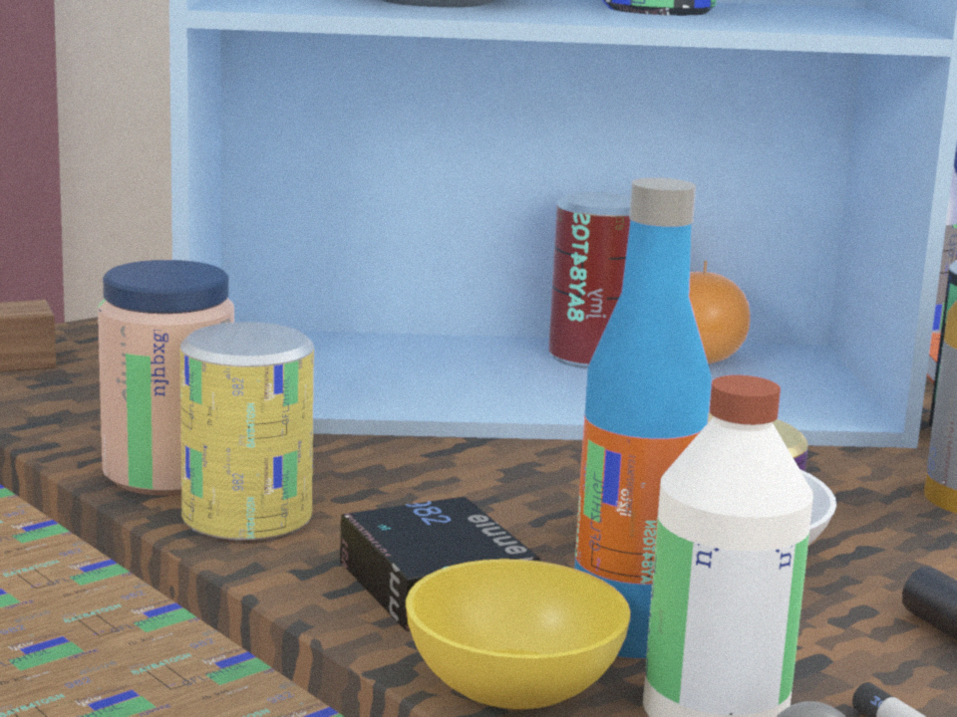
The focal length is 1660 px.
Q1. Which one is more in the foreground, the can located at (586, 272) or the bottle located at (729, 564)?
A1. The bottle.

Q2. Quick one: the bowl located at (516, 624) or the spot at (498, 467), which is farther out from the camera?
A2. The farther one is the spot at (498, 467).

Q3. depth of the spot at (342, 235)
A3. 1275 mm, roughly.

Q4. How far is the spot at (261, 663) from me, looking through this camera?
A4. 2119 mm or so.

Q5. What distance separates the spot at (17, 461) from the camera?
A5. Depth: 1045 mm.

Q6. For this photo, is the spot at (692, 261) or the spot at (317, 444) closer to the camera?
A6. the spot at (317, 444)

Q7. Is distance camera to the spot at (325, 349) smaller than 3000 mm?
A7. yes

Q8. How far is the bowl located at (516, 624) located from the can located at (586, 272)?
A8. Somewhere around 439 mm.

